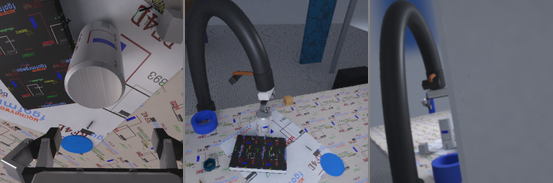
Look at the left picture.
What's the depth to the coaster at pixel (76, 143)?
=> That's 461 millimeters.
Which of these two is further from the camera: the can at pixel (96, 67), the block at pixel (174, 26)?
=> I'd go with the block.
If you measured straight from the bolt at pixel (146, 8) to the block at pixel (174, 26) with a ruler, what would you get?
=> approx 48 millimeters
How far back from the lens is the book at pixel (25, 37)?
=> Close to 246 millimeters.
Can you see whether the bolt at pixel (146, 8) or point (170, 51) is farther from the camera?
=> Point (170, 51) sits farther back.
